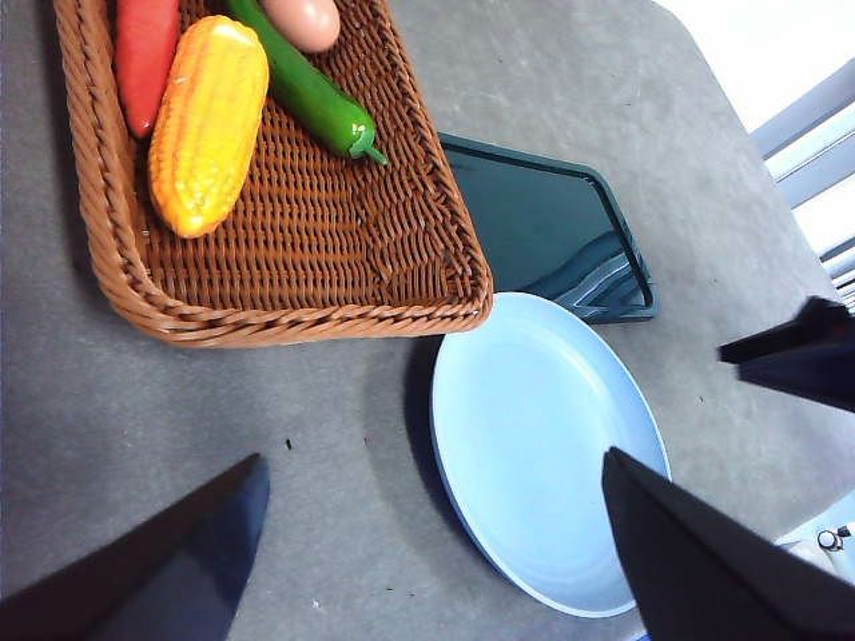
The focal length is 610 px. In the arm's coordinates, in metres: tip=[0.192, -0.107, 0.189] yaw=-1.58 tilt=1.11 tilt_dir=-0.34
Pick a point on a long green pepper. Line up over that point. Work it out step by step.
Long green pepper: pixel (307, 90)
Spot straight below the gripper: (198, 625)
Error right in the image: about -0.018 m (as if seen from straight overhead; perspective puts the point's pixel right of the landing spot)
Error up in the image: about 0.282 m
Image right, in the arm's axes = (cos(yaw), sin(yaw)) = (cos(-1.58), sin(-1.58)) = (-0.009, -1.000)
Image up, in the arm's axes = (-sin(yaw), cos(yaw)) = (1.000, -0.009)
Move = error right * image right + error up * image up = -0.018 * (-0.009, -1.000) + 0.282 * (1.000, -0.009) = (0.282, 0.015) m
New position = tip + move = (0.192, -0.107) + (0.282, 0.015) = (0.474, -0.092) m
Distance to move = sqrt(0.282^2 + 0.015^2) = 0.282 m
Lined up before the move (within 0.02 m)? 0.282 >= 0.02, so no
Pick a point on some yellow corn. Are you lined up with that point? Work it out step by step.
Yellow corn: pixel (207, 123)
Spot straight below the gripper: (198, 625)
Error right in the image: about -0.062 m
Error up in the image: about 0.194 m
Image right, in the arm's axes = (cos(yaw), sin(yaw)) = (cos(-1.58), sin(-1.58)) = (-0.009, -1.000)
Image up, in the arm's axes = (-sin(yaw), cos(yaw)) = (1.000, -0.009)
Move = error right * image right + error up * image up = -0.062 * (-0.009, -1.000) + 0.194 * (1.000, -0.009) = (0.195, 0.060) m
New position = tip + move = (0.192, -0.107) + (0.195, 0.060) = (0.387, -0.047) m
Distance to move = sqrt(0.195^2 + 0.060^2) = 0.204 m
Lined up (within 0.02 m)? 0.204 >= 0.02, so no
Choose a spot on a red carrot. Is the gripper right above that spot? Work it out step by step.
Red carrot: pixel (146, 54)
Spot straight below the gripper: (198, 625)
Error right in the image: about -0.099 m
Error up in the image: about 0.239 m
Image right, in the arm's axes = (cos(yaw), sin(yaw)) = (cos(-1.58), sin(-1.58)) = (-0.009, -1.000)
Image up, in the arm's axes = (-sin(yaw), cos(yaw)) = (1.000, -0.009)
Move = error right * image right + error up * image up = -0.099 * (-0.009, -1.000) + 0.239 * (1.000, -0.009) = (0.240, 0.097) m
New position = tip + move = (0.192, -0.107) + (0.240, 0.097) = (0.432, -0.010) m
Distance to move = sqrt(0.240^2 + 0.097^2) = 0.259 m
Lined up (within 0.02 m)? 0.259 >= 0.02, so no
